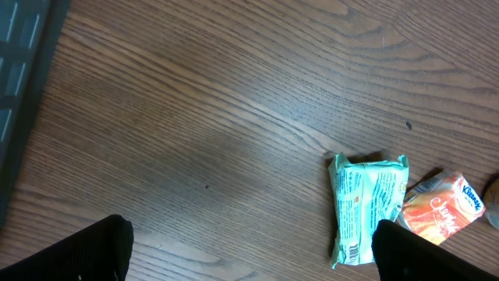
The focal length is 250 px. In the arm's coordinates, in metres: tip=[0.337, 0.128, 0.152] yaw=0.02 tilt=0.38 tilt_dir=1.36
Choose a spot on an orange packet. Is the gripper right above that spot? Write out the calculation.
Orange packet: pixel (442, 206)
Where the gripper would land: (235, 160)
Offset right in the picture ≈ 0.202 m
Offset up in the picture ≈ -0.040 m
Picture right, in the arm's axes = (cos(yaw), sin(yaw)) = (cos(0.02), sin(0.02)) = (1.000, 0.020)
Picture up, in the arm's axes = (-sin(yaw), cos(yaw)) = (-0.020, 1.000)
Move = offset right × picture right + offset up × picture up = 0.202 × (1.000, 0.020) + (-0.040) × (-0.020, 1.000) = (0.203, -0.036) m
New position = tip + move = (0.337, 0.128) + (0.203, -0.036) = (0.540, 0.092) m
Distance to move = √(0.203² + (-0.036)²) = 0.206 m
Lined up (within 0.02 m)? 0.206 ≥ 0.02, so no
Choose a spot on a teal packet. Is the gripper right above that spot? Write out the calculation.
Teal packet: pixel (369, 183)
Where the gripper would land: (235, 160)
Offset right in the picture ≈ 0.123 m
Offset up in the picture ≈ -0.015 m
Picture right, in the arm's axes = (cos(yaw), sin(yaw)) = (cos(0.02), sin(0.02)) = (1.000, 0.020)
Picture up, in the arm's axes = (-sin(yaw), cos(yaw)) = (-0.020, 1.000)
Move = offset right × picture right + offset up × picture up = 0.123 × (1.000, 0.020) + (-0.015) × (-0.020, 1.000) = (0.123, -0.013) m
New position = tip + move = (0.337, 0.128) + (0.123, -0.013) = (0.460, 0.115) m
Distance to move = √(0.123² + (-0.013)²) = 0.124 m
Lined up (within 0.02 m)? 0.124 ≥ 0.02, so no
